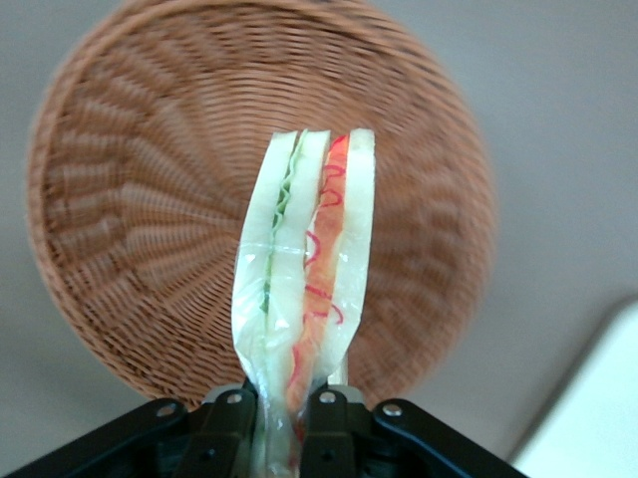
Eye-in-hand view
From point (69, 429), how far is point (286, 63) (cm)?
around 37.5 cm
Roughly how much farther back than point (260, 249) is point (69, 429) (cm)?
around 21.7 cm
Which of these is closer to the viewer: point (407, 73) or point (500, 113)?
point (407, 73)
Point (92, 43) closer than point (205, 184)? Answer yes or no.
yes
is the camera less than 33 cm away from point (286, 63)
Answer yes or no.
yes
